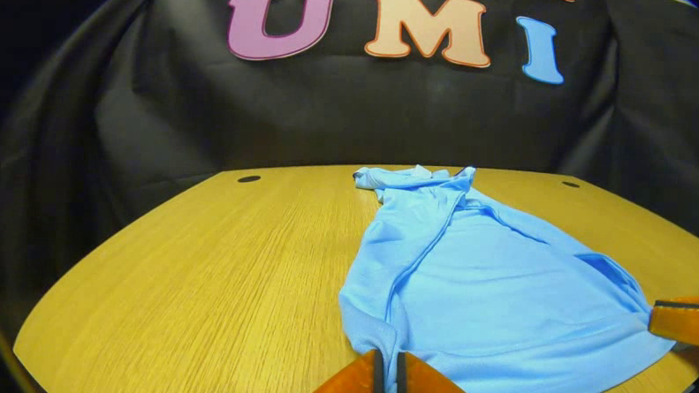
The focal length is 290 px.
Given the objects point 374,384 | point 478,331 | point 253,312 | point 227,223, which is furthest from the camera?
point 227,223

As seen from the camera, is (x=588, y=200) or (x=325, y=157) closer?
(x=588, y=200)

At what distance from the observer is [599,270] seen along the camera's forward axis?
7.81 inches

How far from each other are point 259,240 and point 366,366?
9.04 inches

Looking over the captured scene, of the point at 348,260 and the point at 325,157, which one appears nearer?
the point at 348,260

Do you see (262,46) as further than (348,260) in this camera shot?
Yes

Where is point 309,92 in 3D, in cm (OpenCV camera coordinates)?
(-10.6, -29.7, 66.0)

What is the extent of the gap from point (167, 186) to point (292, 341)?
74.7cm

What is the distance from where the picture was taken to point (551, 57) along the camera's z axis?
1.946 ft

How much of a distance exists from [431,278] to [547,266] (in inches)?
4.93

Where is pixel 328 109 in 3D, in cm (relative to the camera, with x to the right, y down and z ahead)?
(-5.8, -24.8, 67.4)

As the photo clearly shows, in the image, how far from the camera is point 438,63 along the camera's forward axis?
2.072 ft

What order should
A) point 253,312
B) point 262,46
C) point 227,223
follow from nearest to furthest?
point 253,312
point 227,223
point 262,46

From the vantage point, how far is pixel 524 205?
0.413 meters

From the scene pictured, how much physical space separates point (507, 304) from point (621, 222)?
40.1 cm

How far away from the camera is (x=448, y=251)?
264mm

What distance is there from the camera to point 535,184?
1.866 ft

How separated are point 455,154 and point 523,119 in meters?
0.245

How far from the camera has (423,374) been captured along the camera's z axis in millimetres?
104

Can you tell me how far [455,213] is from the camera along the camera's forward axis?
34.5cm

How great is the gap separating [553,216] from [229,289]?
1.477ft

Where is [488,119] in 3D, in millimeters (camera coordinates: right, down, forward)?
(359, -252, 676)

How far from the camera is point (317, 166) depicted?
0.721 meters
